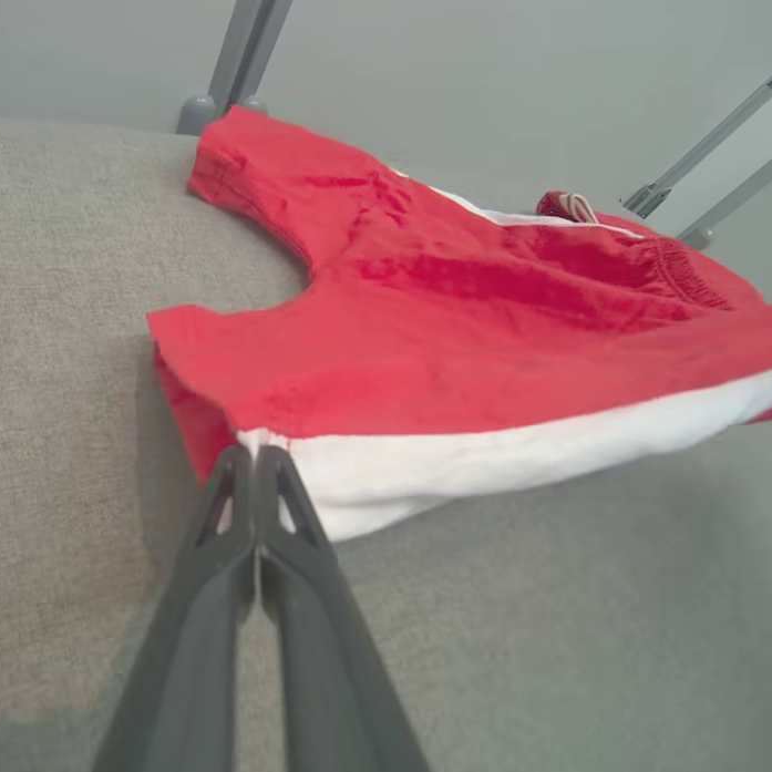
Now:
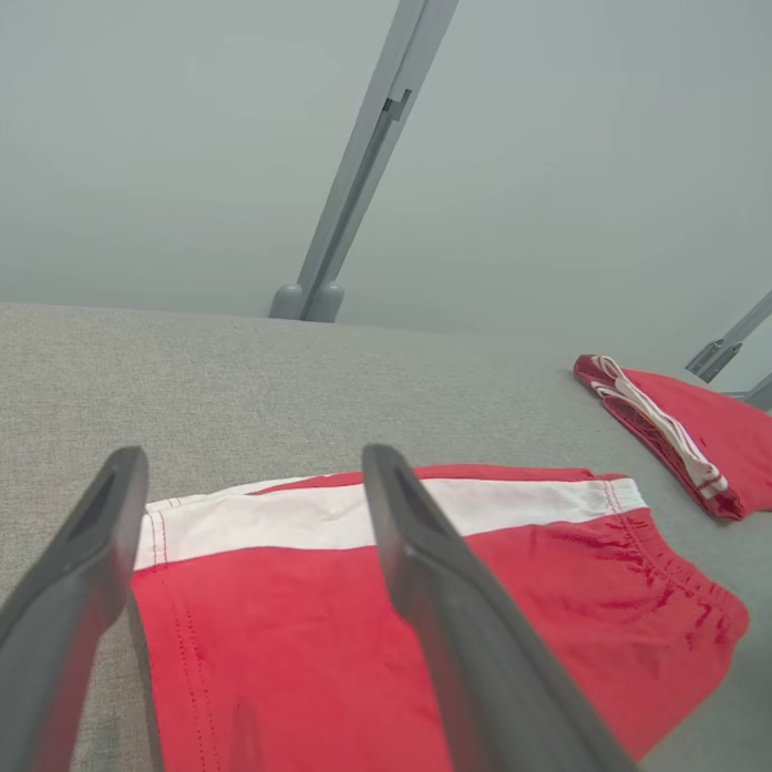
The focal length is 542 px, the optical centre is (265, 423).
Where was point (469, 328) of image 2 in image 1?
[406, 162]
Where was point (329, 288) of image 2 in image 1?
[248, 102]
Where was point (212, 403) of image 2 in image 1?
[92, 253]
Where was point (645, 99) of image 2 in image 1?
out of view
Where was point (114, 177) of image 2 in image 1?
out of view
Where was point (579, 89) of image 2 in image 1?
out of view
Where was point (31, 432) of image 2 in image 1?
out of view
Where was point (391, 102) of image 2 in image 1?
out of view
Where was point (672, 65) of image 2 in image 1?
out of view
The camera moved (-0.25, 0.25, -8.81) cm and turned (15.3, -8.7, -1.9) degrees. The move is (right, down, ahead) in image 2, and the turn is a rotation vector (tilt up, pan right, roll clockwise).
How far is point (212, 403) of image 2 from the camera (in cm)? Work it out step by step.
Match in image 1: (92, 253)
Lens distortion: small
With the camera's turn undone = (92, 253) rotated by (-15.3, 8.7, 1.9) degrees = (188, 402)
Shift in x = 188 − 212 = -24 px
Pixels from centre = 188 − 265 = -77 px
Depth = (focal length × move right − pixels from centre × move ahead) ÷ shift = (542 × (-0.25) − (-77) × (-8.81)) ÷ (-24) = (-135.5 − 678.37) ÷ (-24) = -813.87 ÷ (-24) = 33.9 cm
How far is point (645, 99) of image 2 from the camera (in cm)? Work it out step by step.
Match in image 1: out of view, so can't triangulate
Depth by eye ≈ 68.5 cm
